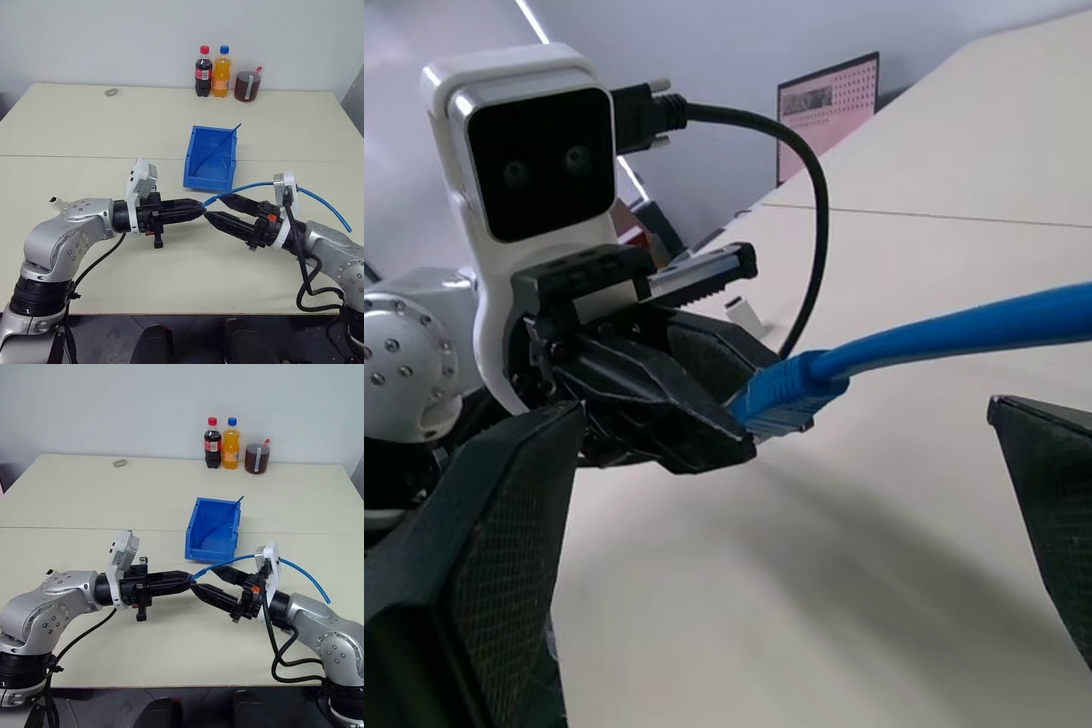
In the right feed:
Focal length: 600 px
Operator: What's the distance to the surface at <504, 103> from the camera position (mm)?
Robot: 145mm.
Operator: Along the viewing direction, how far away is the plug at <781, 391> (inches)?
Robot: The depth is 4.0in.
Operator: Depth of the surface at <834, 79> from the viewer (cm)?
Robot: Roughly 105.3cm.
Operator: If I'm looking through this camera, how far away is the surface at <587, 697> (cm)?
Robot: 27.4cm from the camera.
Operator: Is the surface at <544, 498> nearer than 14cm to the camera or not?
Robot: Yes.
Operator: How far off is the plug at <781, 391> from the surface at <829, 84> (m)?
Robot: About 1.103m apart.
